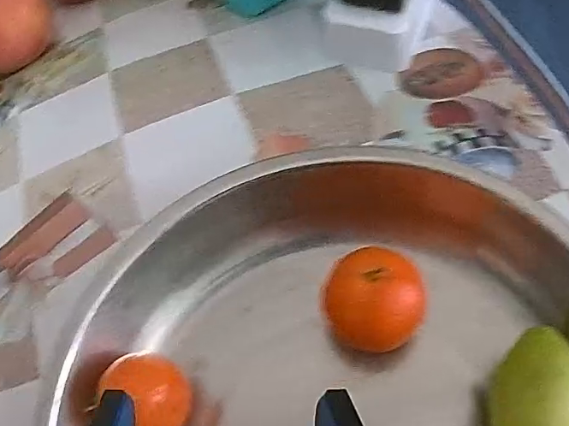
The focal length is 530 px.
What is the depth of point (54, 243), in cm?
26.6
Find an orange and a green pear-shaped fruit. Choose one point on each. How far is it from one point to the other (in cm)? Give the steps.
Orange: pixel (373, 289), depth ≈ 18.0 cm
Green pear-shaped fruit: pixel (539, 386), depth ≈ 15.2 cm
Gap across the image ≈ 6.4 cm
Depth gap = 18.0 - 15.2 = 2.8 cm
Total distance = sqrt(gap across the image^2 + depth gap^2) = sqrt(6.4^2 + 2.8^2) = 7.0 cm
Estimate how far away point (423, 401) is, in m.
0.189
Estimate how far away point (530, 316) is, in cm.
18.5
